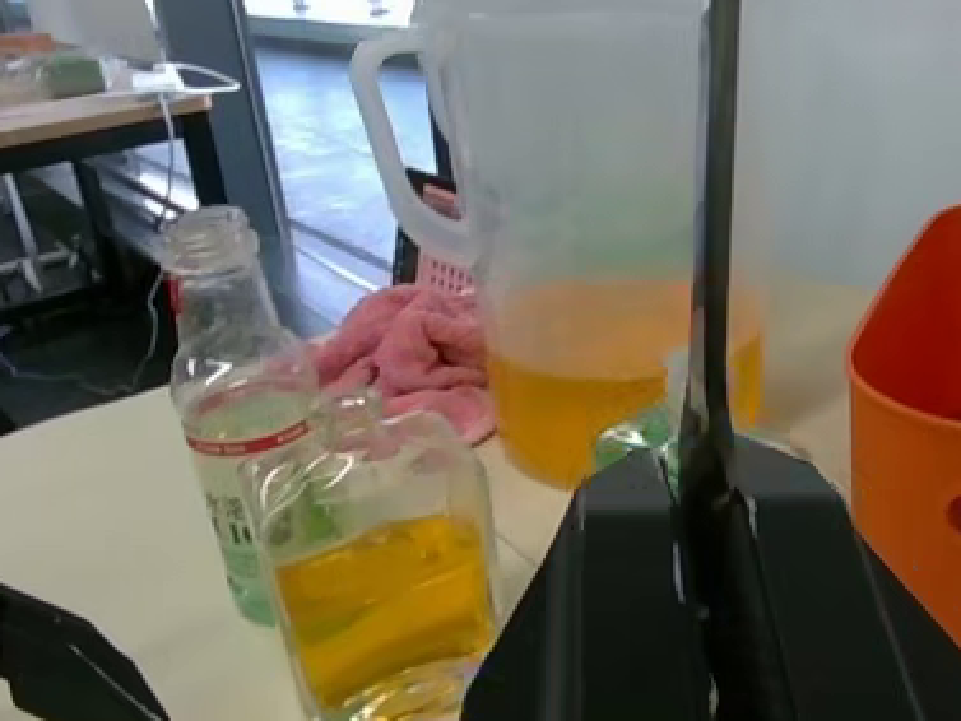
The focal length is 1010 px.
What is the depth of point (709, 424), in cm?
8.1
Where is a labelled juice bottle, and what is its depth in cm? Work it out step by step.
Pixel: (243, 375)
Edge pixels: (185, 431), (314, 392)
Size in the image = sqrt((314 - 185)^2 + (431 - 392)^2) = 135 px
Physical size ≈ 5.8 cm
Distance from the camera = focal length * physical size / size in the image = 1010 * 5.8 / 135 = 43.4 cm
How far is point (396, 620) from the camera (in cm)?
39.4
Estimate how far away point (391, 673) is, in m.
0.402
